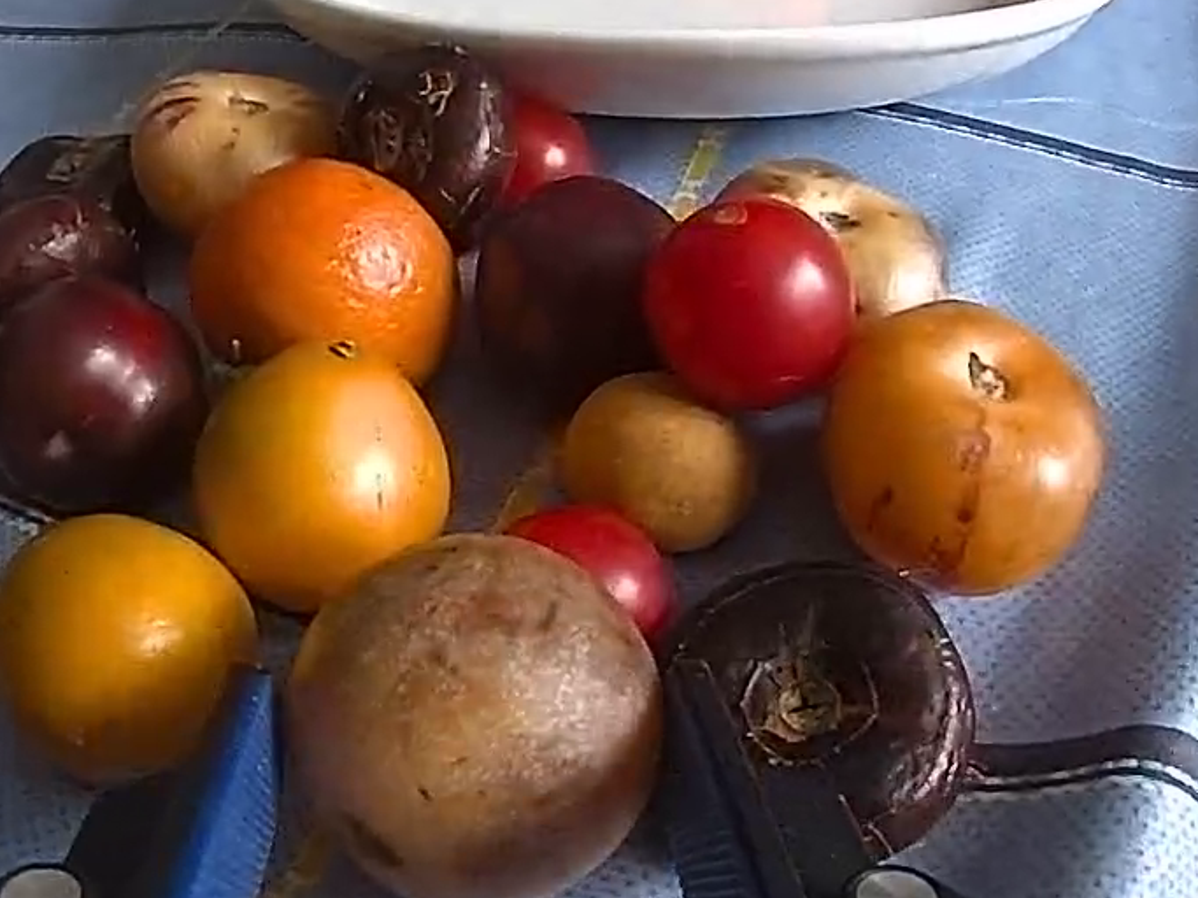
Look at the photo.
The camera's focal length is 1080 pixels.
Q1. If the orange at <314, 249> gets towed away from the middle of the image, which side goes first, left or right?
A) right B) left
A1. B) left

Q2. To make the orange at <314, 249> as far from the camera as the brown fruit at <470, 709>, which way would the orange at <314, 249> need to move, toward the camera or away from the camera?
A) toward the camera B) away from the camera
A2. A) toward the camera

